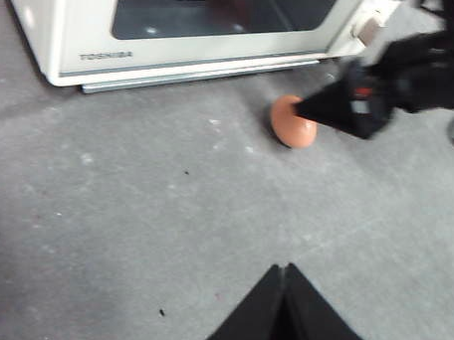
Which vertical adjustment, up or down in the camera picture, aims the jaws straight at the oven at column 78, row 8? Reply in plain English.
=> In the picture, up.
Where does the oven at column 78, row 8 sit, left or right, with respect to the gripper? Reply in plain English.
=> The answer is left.
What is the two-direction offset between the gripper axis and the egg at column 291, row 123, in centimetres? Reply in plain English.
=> It's 0.6 centimeters right and 4.5 centimeters down.
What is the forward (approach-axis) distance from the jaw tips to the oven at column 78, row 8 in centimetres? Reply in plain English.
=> The oven at column 78, row 8: 21.8 centimeters.
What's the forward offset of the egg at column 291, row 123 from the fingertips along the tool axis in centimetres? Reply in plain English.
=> Roughly 32.9 centimeters ahead of the tips.
